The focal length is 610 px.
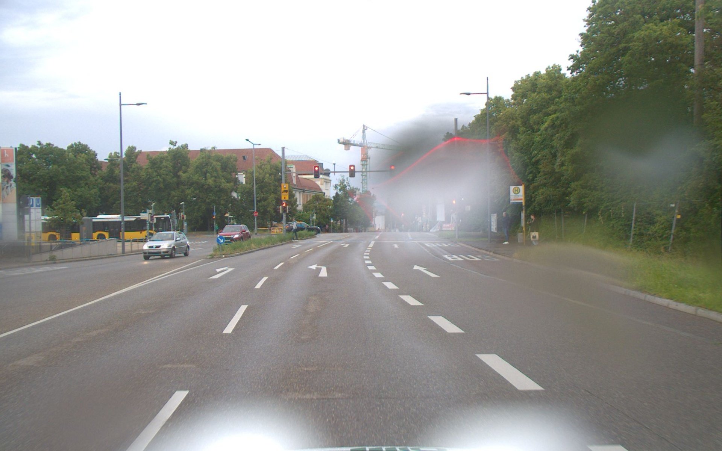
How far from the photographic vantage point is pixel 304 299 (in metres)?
12.2

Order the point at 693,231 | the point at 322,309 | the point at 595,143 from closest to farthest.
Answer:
the point at 322,309 → the point at 693,231 → the point at 595,143

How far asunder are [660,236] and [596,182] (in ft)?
18.5

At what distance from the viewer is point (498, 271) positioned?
19.1 m

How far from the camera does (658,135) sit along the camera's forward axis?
1010 inches

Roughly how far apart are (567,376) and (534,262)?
1624 centimetres

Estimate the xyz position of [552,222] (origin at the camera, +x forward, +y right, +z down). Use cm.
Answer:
(3910, 1197, 5)

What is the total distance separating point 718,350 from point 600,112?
2438 centimetres

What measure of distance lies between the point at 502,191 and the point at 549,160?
762cm

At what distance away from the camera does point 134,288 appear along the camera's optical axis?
1516cm

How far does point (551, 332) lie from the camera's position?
8.52 metres

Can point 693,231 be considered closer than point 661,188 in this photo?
Yes

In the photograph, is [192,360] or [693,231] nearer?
[192,360]

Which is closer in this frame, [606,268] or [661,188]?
[606,268]

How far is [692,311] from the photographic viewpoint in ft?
33.9

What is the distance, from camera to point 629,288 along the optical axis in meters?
13.2

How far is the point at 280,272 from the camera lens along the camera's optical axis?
18203mm

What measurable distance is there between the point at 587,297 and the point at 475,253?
58.7 ft

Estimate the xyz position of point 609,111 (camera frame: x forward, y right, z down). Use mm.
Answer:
(29764, 11901, -5151)

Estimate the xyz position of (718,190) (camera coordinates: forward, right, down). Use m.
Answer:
(18.46, 10.69, -0.90)

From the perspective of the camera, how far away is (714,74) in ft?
67.4

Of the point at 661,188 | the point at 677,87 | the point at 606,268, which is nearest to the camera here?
the point at 606,268

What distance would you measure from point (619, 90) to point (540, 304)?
87.9ft
